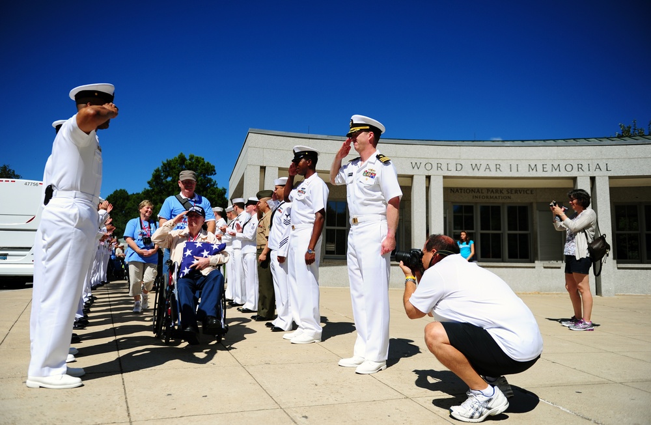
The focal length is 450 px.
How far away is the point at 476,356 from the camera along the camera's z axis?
2943 millimetres

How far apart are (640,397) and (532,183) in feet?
41.6

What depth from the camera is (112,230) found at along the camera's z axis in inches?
382

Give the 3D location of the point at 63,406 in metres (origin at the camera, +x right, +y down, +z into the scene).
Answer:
(-1.67, 1.24, 2.89)

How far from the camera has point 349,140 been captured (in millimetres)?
4695

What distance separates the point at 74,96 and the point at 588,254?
6.89 m

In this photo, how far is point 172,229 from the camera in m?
5.41

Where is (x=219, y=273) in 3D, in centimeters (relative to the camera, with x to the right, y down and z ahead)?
(-114, 66, 488)

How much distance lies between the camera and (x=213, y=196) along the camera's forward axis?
45.6 meters

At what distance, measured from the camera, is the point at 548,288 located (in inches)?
542

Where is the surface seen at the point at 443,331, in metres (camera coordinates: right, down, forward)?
(0.79, 0.80, 3.04)

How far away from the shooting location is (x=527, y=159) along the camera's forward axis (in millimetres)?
13992

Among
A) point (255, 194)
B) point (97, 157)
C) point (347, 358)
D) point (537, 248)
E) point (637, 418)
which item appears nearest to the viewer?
point (637, 418)

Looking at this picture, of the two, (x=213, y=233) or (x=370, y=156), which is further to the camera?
(x=213, y=233)

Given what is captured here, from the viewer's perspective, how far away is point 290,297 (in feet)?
18.7

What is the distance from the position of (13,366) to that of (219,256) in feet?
6.68

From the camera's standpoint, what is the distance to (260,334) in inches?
229

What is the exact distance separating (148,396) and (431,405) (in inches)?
77.1

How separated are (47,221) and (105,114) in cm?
91

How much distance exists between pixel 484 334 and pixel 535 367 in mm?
1800

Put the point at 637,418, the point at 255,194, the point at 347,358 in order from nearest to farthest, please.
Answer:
1. the point at 637,418
2. the point at 347,358
3. the point at 255,194

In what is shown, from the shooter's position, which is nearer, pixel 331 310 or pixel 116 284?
pixel 331 310

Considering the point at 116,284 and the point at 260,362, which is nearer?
the point at 260,362
